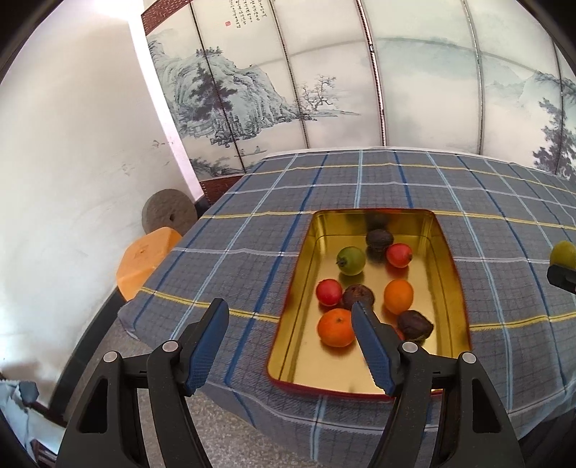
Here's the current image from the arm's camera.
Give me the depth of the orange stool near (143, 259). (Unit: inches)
Maybe 28.2 in.
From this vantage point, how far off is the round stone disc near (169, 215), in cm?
Approximately 143.5 cm.
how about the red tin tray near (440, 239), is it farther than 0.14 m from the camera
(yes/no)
Yes.
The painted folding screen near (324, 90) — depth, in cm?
The depth is 88.3 cm.
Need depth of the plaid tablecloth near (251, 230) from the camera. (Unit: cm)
39.6 cm, roughly.
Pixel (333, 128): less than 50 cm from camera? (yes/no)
No.
